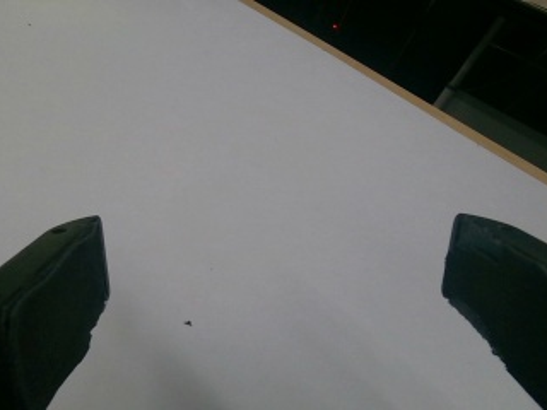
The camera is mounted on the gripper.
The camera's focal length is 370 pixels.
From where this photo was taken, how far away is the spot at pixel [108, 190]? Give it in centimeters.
17.8
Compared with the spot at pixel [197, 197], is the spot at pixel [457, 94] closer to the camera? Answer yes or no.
No.
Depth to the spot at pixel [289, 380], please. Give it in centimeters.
14.2
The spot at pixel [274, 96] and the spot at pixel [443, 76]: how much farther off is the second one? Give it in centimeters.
124.7
